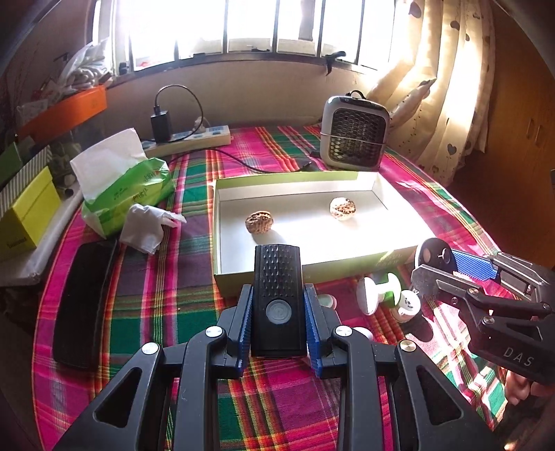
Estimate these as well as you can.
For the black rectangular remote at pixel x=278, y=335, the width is 2.6 cm.
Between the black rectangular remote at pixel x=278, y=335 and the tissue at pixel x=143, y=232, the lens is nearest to the black rectangular remote.
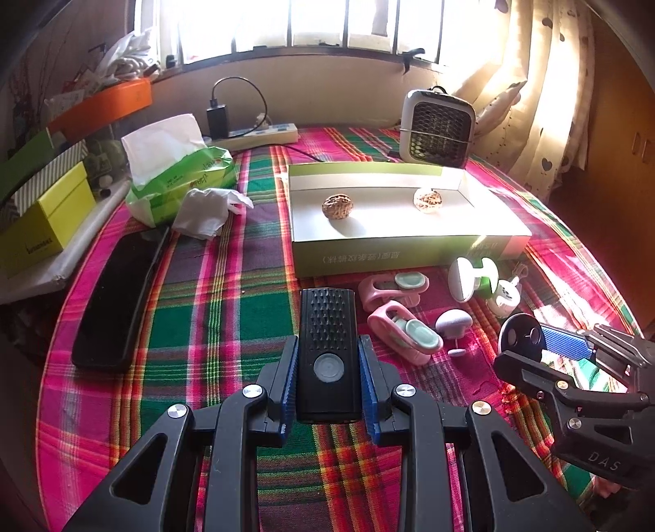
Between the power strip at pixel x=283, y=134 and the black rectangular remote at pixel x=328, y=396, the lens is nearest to the black rectangular remote.
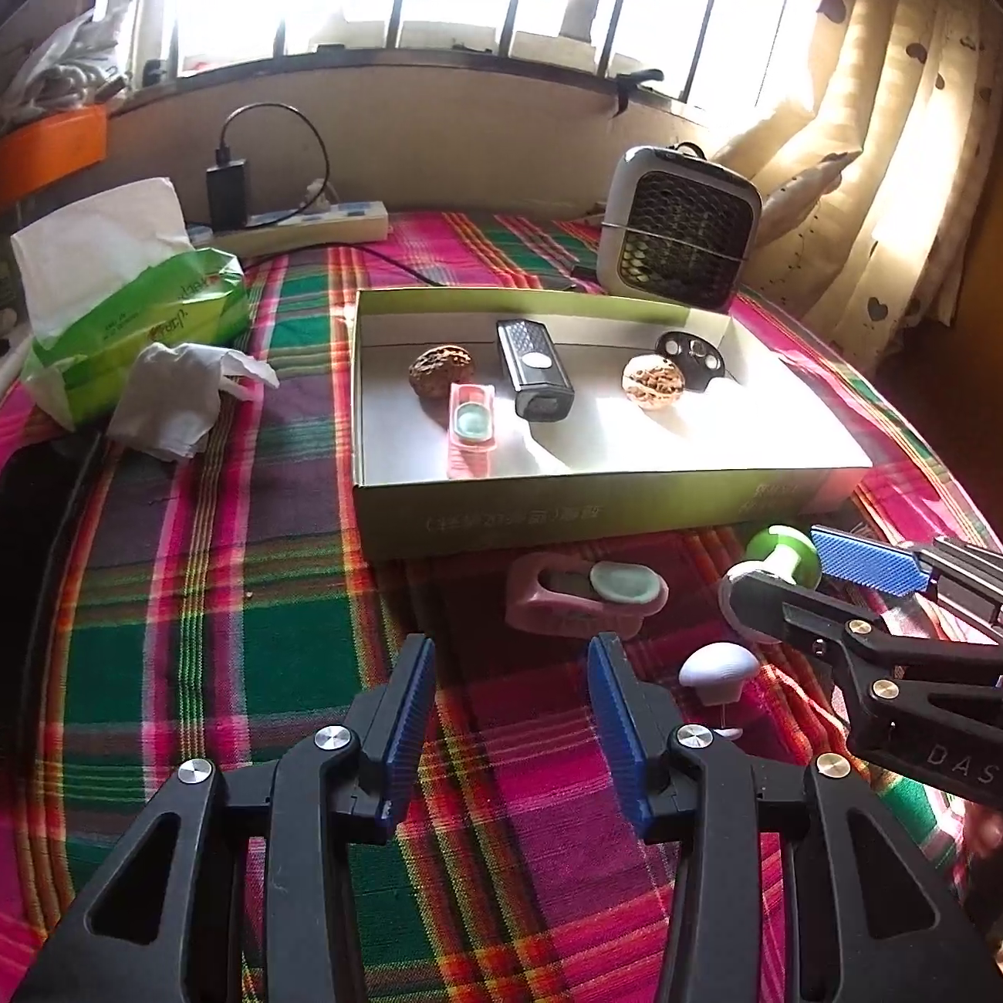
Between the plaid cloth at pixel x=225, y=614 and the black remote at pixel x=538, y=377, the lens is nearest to the plaid cloth.
